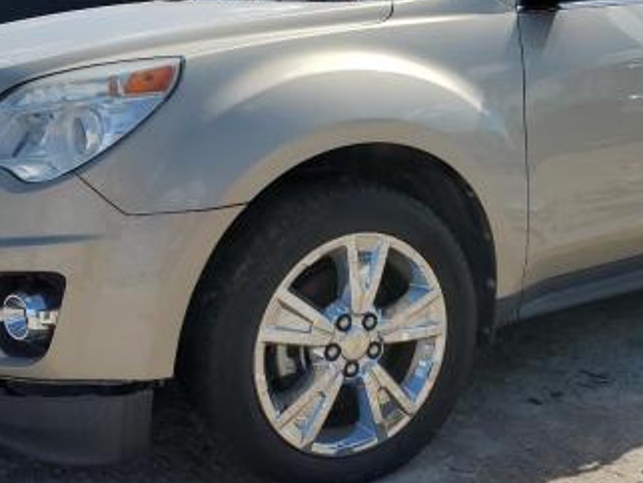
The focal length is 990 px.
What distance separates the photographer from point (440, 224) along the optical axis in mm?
2824

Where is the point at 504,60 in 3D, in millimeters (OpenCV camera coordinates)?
(549, -542, 2931)

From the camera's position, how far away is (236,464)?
2.86m

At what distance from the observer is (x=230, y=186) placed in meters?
2.44

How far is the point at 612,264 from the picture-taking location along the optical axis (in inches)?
133

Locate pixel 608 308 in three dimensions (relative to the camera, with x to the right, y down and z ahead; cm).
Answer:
(127, 30, 438)

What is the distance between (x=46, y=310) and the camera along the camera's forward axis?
2.43 metres

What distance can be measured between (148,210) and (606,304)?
2685 mm

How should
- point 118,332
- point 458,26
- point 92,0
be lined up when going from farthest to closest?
point 92,0, point 458,26, point 118,332

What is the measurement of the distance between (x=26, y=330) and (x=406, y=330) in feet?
3.32

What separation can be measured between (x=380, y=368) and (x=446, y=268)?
1.11 ft

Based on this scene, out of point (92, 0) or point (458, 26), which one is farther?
point (92, 0)

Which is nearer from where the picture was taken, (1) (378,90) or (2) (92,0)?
(1) (378,90)

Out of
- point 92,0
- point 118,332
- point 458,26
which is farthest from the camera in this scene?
point 92,0

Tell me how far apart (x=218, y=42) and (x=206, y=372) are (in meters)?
0.85

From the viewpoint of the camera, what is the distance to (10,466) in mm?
3094

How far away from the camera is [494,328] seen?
3.12 metres

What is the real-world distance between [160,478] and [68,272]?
86cm

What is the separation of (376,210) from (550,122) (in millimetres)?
699

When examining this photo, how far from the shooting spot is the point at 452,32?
2.86 m

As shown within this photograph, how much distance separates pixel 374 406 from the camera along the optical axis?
2.81 metres

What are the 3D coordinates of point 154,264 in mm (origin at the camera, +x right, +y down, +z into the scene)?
(-396, 53, 2410)

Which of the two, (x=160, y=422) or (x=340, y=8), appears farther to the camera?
(x=160, y=422)
